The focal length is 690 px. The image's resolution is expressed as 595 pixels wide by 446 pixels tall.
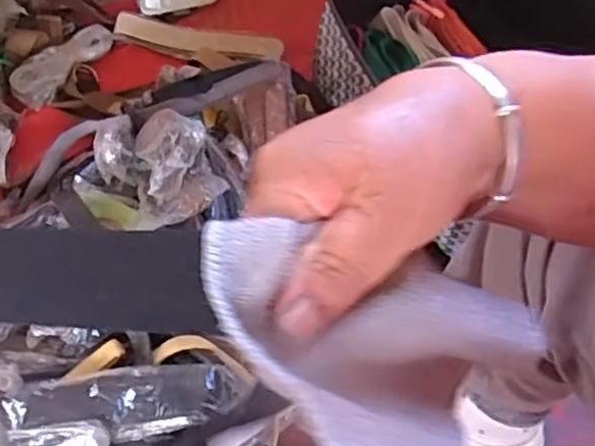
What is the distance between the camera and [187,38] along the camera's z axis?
3.387 ft

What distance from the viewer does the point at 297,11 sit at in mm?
1067

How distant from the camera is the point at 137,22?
1014 mm

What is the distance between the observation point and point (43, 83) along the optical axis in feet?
3.059

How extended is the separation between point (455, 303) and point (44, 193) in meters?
0.759

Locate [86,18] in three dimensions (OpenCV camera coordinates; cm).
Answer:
(-33.6, -32.4, 103.3)

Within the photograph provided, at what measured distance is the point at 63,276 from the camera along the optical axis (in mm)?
236

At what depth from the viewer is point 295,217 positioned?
0.226 m

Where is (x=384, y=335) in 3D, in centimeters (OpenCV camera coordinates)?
(2.6, 3.5, 22.9)

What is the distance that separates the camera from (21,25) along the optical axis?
967 millimetres

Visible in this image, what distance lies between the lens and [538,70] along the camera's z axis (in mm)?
270

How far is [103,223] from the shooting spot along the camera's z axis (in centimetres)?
71.7

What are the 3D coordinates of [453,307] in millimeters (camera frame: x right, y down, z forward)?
(50, 27, 241)
